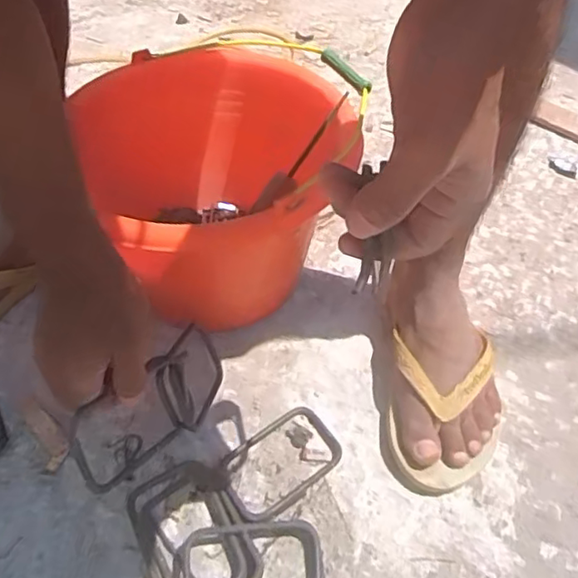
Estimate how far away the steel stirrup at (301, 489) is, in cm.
51.1
